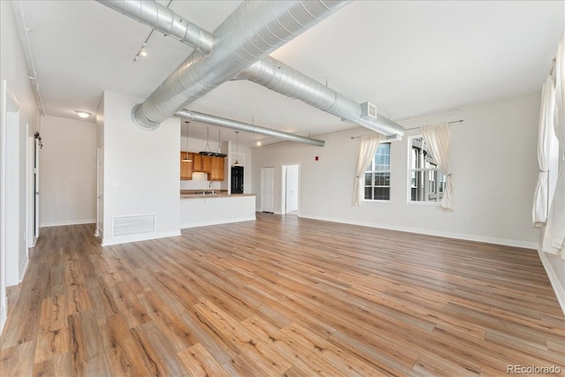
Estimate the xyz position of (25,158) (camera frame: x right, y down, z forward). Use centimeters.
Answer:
(-354, -41, 318)

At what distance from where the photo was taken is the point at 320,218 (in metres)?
8.13

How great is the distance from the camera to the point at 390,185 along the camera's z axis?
21.4 ft

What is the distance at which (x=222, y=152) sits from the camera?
10016 millimetres

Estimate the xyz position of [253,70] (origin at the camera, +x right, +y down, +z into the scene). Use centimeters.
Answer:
(-34, -139, 273)

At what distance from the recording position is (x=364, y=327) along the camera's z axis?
1.96m

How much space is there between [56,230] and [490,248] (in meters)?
9.74

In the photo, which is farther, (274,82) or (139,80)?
(139,80)

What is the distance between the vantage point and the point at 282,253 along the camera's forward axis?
13.4 feet

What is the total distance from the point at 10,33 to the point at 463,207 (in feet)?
25.1

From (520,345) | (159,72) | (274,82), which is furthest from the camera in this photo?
(159,72)

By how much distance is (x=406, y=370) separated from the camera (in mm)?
1514

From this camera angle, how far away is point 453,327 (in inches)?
77.9

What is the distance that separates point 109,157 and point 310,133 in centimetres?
574

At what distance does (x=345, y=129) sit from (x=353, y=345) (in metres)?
6.52

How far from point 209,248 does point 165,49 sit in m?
3.25

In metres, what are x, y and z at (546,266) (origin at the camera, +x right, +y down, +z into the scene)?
(3.87, 1.14, 3.40)

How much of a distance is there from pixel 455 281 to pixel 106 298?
4072 millimetres

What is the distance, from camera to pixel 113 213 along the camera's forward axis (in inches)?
181

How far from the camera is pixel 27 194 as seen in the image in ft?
12.6

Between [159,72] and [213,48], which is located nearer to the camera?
[213,48]

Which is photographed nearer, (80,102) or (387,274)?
(387,274)

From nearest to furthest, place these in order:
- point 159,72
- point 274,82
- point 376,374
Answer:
point 376,374, point 274,82, point 159,72
